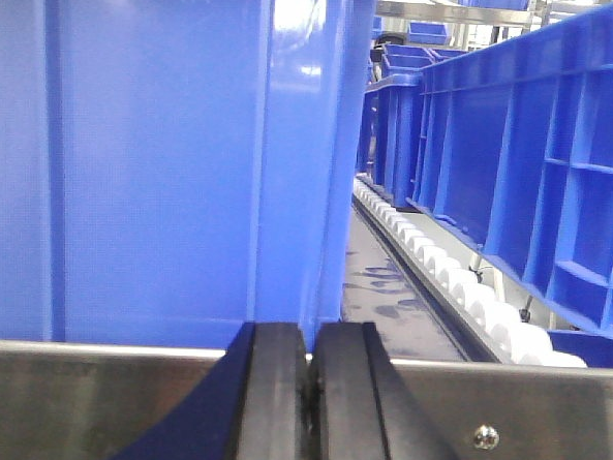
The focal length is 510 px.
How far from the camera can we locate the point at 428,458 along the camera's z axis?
71 mm

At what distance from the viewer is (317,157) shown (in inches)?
7.59

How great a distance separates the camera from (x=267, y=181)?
0.193 m

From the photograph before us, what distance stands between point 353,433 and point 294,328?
28mm

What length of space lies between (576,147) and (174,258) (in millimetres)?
212

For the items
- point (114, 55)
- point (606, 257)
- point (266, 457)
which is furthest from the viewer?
point (606, 257)

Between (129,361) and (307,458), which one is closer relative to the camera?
(307,458)

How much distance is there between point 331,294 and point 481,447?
3.29 inches

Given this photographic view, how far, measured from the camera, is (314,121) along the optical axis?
188 millimetres

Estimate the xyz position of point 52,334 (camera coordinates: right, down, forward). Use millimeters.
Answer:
(-100, 41, 202)

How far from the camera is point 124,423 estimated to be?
0.205 meters

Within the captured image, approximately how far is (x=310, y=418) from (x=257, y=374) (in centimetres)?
1.1

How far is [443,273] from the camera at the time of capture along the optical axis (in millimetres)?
394

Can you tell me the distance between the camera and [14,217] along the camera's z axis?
193 mm

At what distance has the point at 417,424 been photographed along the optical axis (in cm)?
7.8

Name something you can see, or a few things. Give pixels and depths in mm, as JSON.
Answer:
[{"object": "gaps", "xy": [395, 283], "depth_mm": 384}]

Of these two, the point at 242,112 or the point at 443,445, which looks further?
the point at 242,112

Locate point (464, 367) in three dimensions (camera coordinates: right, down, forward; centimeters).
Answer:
(6.2, 5.4, 20.4)
